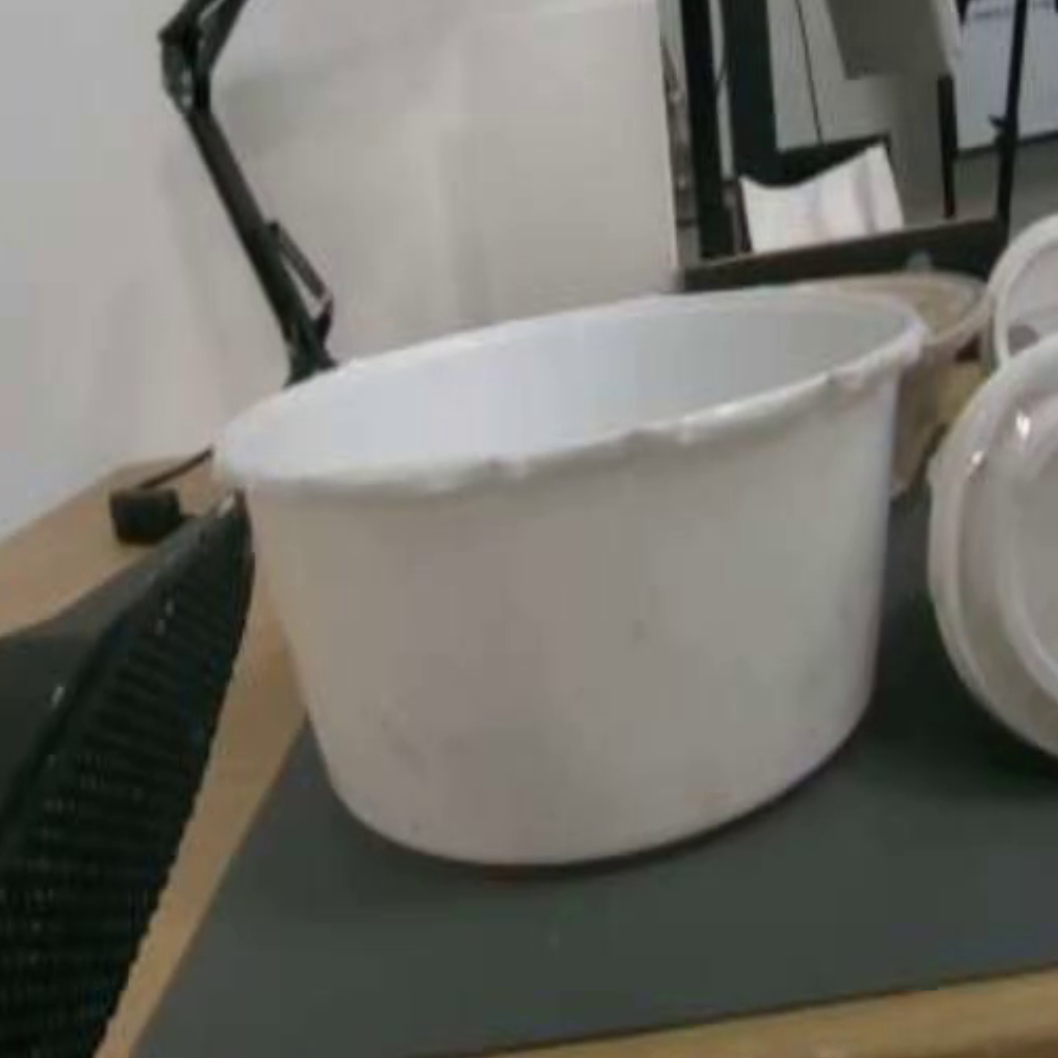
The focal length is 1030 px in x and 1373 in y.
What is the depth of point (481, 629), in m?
0.25
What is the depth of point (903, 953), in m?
0.22
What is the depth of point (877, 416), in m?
0.28
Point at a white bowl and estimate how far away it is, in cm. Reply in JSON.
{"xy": [574, 551], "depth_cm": 24.2}
